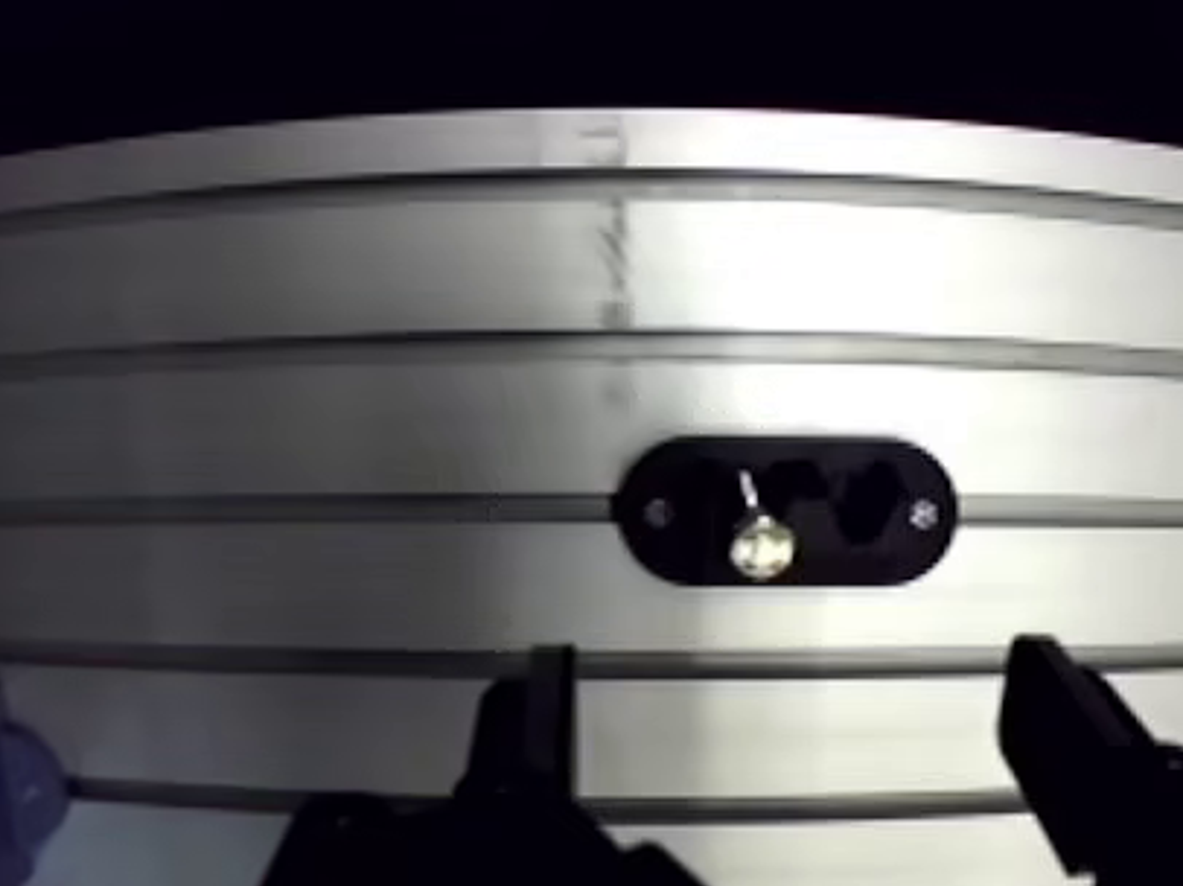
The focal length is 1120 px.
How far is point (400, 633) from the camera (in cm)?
35.3
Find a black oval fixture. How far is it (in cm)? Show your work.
Position in the image: (791, 514)
Edges: (610, 511), (960, 511)
Size in the image = 960 - 610 = 350 px
Physical size ≈ 10.7 cm
Distance from the camera = focal length * physical size / size in the image = 1120 * 10.7 / 350 = 34.2 cm
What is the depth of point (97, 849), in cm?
37.0
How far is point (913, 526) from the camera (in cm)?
33.2
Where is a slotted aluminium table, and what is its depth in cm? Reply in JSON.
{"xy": [246, 412], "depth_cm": 34.2}
